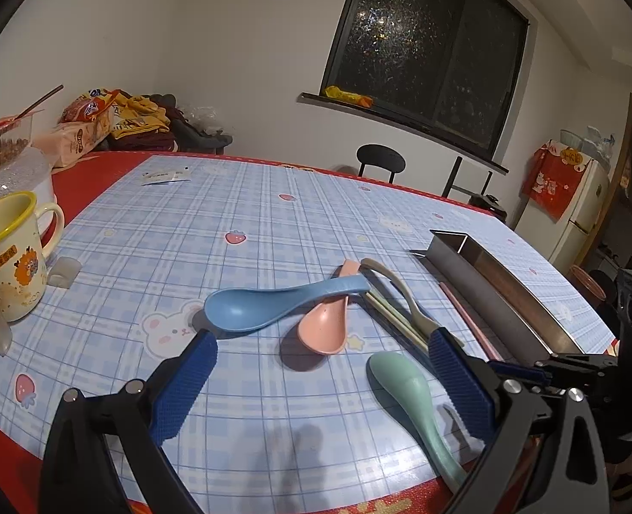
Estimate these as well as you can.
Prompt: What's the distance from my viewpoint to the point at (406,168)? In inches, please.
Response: Somewhere near 56.5 inches.

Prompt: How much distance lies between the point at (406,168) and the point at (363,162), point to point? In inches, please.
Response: They're about 14.7 inches apart.

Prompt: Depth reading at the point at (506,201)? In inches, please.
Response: Its depth is about 66.8 inches.

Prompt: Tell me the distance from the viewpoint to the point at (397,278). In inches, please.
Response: Maybe 10.3 inches.

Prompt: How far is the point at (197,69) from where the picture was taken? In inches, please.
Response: That's 36.4 inches.

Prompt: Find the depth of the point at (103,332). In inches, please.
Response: The depth is 5.7 inches.

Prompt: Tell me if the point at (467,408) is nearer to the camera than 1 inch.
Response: no

